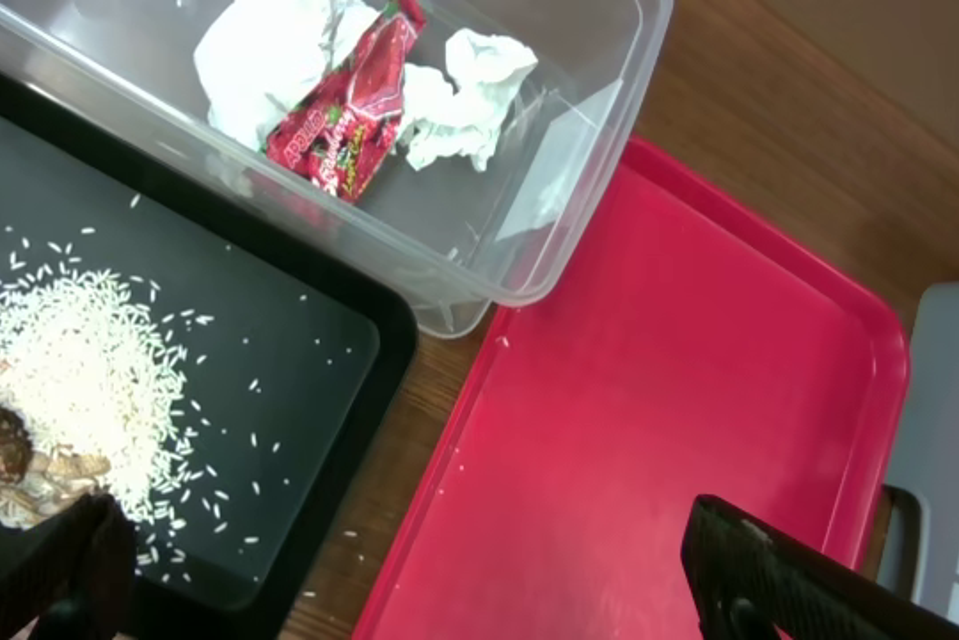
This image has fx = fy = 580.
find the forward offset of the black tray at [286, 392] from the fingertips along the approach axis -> 184 mm
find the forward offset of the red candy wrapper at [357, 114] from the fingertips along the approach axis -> 249 mm
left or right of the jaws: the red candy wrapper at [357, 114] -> left
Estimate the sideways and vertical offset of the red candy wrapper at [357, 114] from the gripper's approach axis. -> left 27 mm and up 37 mm
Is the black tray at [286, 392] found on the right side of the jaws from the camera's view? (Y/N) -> N
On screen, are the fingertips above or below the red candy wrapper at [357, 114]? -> below
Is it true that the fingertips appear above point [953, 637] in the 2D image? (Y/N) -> Y
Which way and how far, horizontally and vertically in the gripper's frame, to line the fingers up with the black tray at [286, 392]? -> left 64 mm and down 94 mm
